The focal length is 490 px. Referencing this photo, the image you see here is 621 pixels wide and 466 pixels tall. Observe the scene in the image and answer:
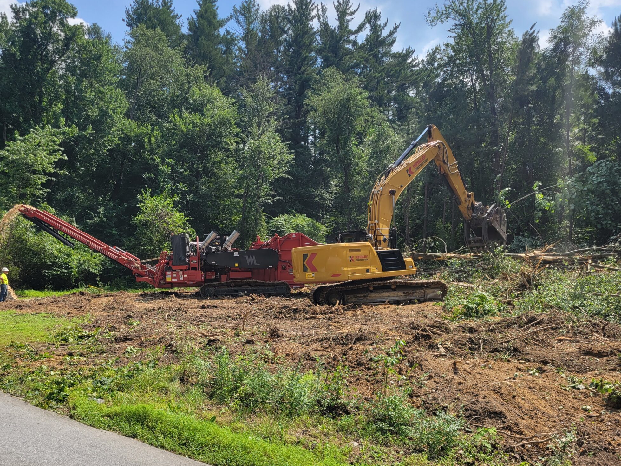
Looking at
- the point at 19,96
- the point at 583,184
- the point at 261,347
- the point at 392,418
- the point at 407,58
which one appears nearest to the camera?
the point at 392,418

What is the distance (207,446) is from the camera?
198 inches

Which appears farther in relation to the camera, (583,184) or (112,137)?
(112,137)

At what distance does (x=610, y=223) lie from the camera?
2226 cm

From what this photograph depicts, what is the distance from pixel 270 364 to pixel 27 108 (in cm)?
2823

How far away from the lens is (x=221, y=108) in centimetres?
3331

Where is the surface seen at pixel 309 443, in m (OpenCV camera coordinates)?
(-0.02, 2.24, 5.18)

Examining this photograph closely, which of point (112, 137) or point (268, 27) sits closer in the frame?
point (112, 137)

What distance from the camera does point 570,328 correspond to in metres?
9.46

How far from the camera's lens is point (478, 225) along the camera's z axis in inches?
643

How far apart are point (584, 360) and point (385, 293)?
6821 millimetres

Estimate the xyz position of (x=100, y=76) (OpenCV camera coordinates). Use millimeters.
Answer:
(-13997, -10417, 31649)

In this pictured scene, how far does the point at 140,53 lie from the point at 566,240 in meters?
33.3

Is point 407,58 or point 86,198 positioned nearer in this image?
point 86,198

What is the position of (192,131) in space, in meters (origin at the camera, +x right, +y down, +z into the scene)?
(-7.69, -6.60, 31.46)

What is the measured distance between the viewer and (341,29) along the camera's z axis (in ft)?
160

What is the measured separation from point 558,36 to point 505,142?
627 centimetres

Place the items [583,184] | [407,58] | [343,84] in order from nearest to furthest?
1. [583,184]
2. [343,84]
3. [407,58]

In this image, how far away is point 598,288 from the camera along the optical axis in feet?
37.7

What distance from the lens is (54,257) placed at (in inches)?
804

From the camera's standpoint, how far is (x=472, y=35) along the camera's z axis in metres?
31.0

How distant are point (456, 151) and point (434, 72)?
678cm

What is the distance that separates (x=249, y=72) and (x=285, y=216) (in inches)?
881
